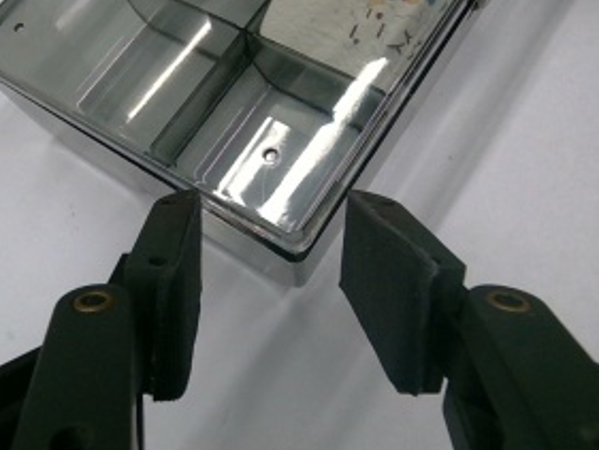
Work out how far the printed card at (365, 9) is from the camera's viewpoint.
15.3 centimetres
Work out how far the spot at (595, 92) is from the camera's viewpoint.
17.0 centimetres
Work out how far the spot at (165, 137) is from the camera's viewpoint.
14.7 centimetres
